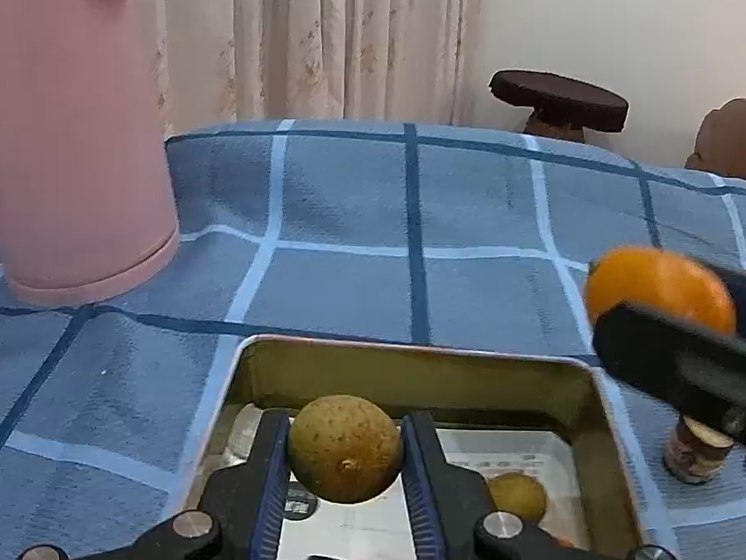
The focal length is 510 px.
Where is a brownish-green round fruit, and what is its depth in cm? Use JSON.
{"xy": [344, 449], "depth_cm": 10.3}
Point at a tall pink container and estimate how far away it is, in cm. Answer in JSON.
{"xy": [63, 116], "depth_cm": 23.9}
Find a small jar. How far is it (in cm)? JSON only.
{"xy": [696, 451], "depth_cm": 18.3}
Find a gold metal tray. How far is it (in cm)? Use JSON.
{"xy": [419, 369], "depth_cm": 20.9}
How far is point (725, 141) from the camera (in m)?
1.34
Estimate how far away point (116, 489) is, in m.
0.19
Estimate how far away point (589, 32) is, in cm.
204.6
